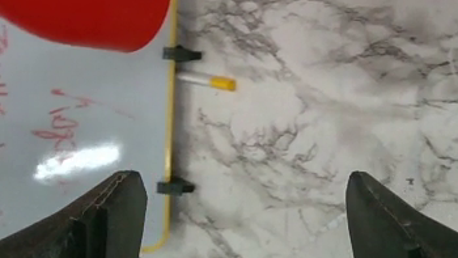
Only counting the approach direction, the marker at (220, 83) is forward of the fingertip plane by 29.2 cm.
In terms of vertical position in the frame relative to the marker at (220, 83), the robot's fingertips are further down.
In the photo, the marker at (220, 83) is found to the left of the gripper.
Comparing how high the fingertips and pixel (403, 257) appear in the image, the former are higher.
